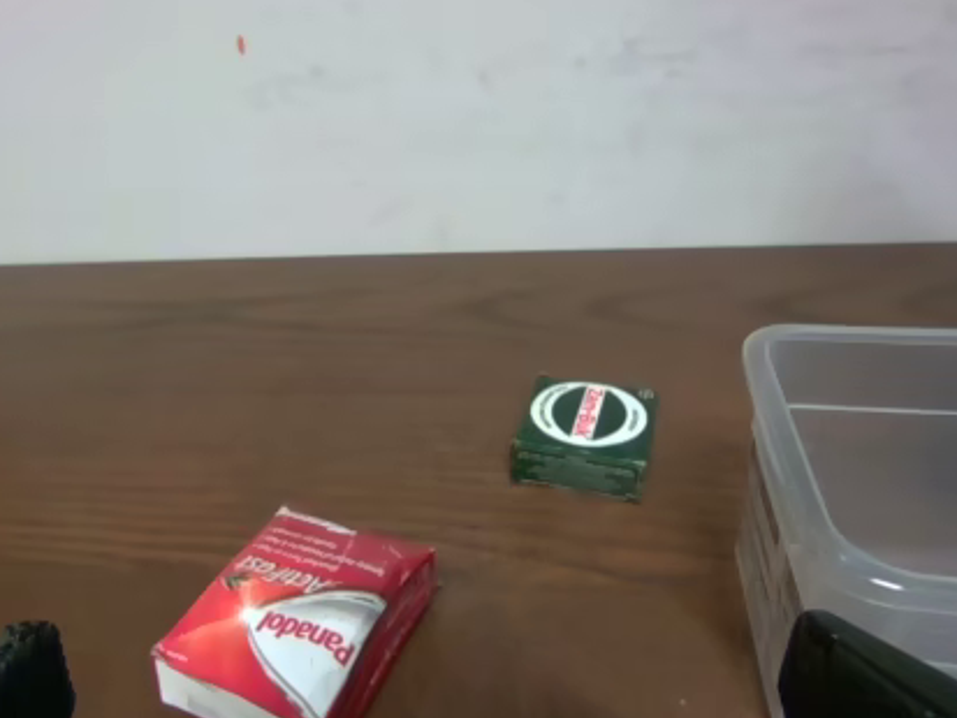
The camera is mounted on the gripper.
In a per-half count of items, which half's total, right or left, does the container located at x=944, y=522 not add to? left
If the red Panadol box located at x=274, y=656 were pushed directly toward the centre of the photo, which way would it move in the image, right or left? right
